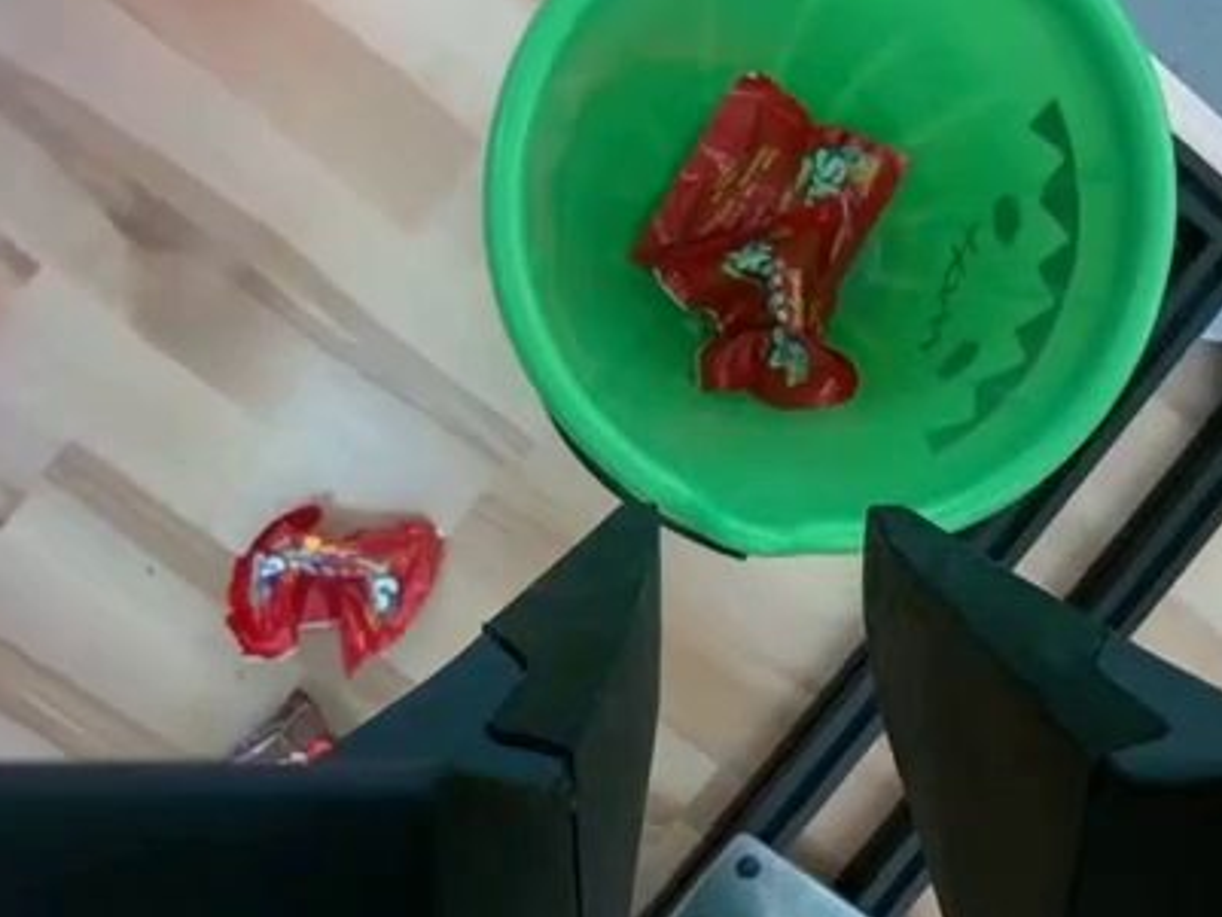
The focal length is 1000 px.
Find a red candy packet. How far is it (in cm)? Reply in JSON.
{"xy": [315, 580], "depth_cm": 34.4}
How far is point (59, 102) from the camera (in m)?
0.34
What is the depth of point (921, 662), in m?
0.09
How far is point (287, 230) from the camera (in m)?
0.35
